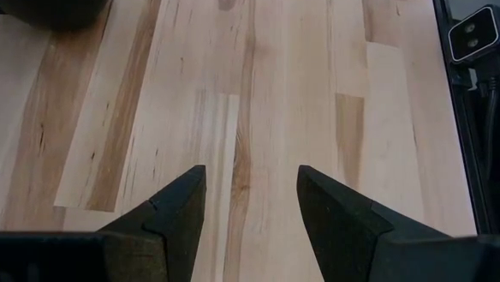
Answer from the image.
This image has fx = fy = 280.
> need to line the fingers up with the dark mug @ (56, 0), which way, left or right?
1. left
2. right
1.
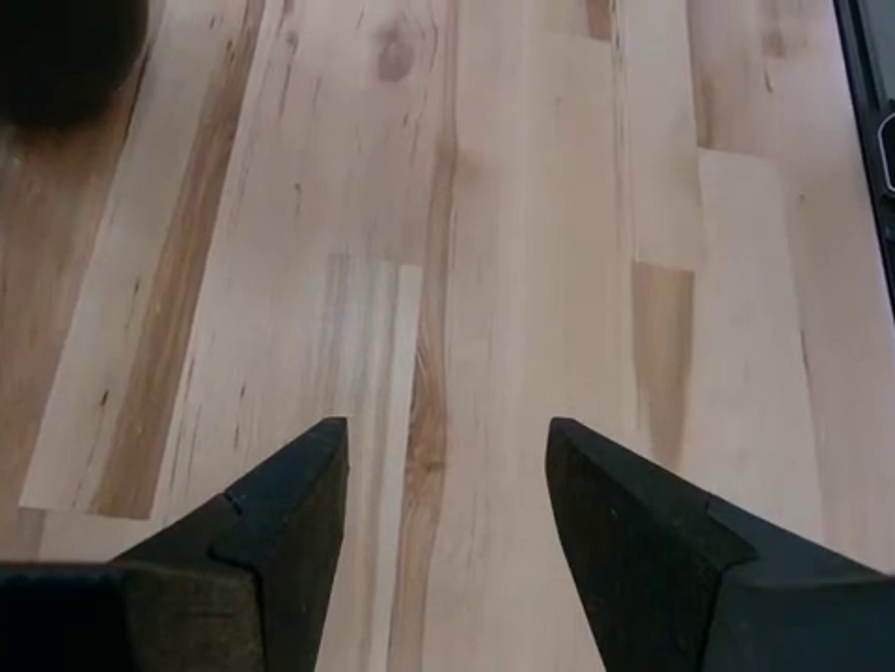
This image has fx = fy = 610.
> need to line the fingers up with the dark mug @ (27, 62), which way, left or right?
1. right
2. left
2.
